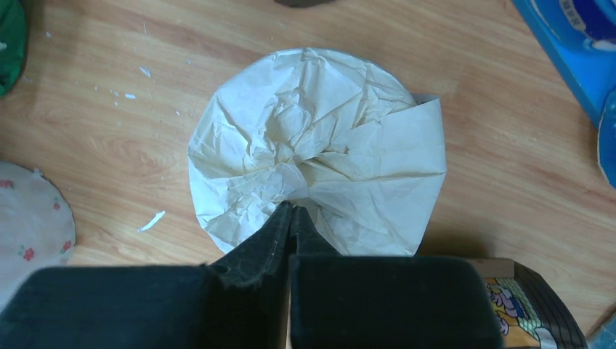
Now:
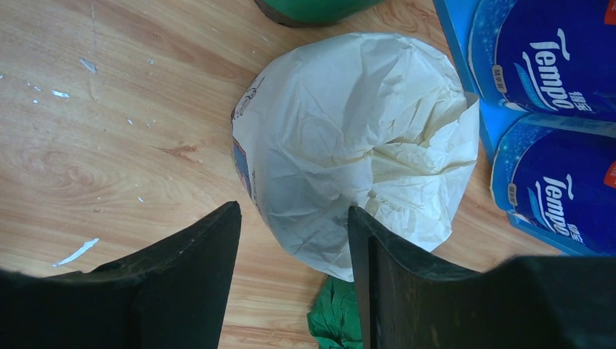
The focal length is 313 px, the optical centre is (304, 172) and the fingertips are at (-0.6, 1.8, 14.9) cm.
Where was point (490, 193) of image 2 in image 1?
[600, 171]
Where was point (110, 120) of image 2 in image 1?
[163, 113]
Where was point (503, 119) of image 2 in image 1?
[606, 69]
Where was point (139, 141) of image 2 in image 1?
[185, 128]
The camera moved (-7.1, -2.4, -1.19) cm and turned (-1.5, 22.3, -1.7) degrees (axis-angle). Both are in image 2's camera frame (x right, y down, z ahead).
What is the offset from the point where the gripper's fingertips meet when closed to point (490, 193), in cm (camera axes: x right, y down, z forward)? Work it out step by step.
In image 1: (600, 171)
Lens distortion: small
Without the rotation = (600, 171) rotated by (1.5, -22.3, 1.7) degrees = (425, 169)
Disparity in x = 425 - 490 = -65 px
Pixels from centre = 425 - 304 = 121 px
Depth = (focal length * move right - pixels from centre * move ahead) / disparity = (313 * (-7.1) - 121 * (-1.19)) / (-65) = (-2222.3 - (-143.99)) / (-65) = -2078.31 / (-65) = 32.0 cm
Right of the camera: about 19.2 cm
Down from the camera: about 2.1 cm
Offset = (right, down, depth) - fingertips = (19.2, 2.1, 32.0) - (-0.6, 1.8, 14.9) = (19.8, 0.3, 17.1) cm
If I closed now, would that point be between the fingertips? no
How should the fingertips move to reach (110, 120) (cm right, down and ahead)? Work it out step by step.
In image 1: (163, 113)
Lens distortion: small
Without the rotation = (163, 113) rotated by (1.5, -22.3, 1.7) degrees = (-25, 76)
Disparity in x = -25 - 110 = -135 px
Pixels from centre = -25 - 304 = -329 px
Depth = (focal length * move right - pixels from centre * move ahead) / disparity = (313 * (-7.1) - (-329) * (-1.19)) / (-135) = (-2222.3 - 391.51) / (-135) = -2613.81 / (-135) = 19.4 cm
Right of the camera: about -12.3 cm
Down from the camera: about -3.3 cm
Offset = (right, down, depth) - fingertips = (-12.3, -3.3, 19.4) - (-0.6, 1.8, 14.9) = (-11.7, -5.1, 4.5) cm
If I closed now, would that point be between the fingertips? no
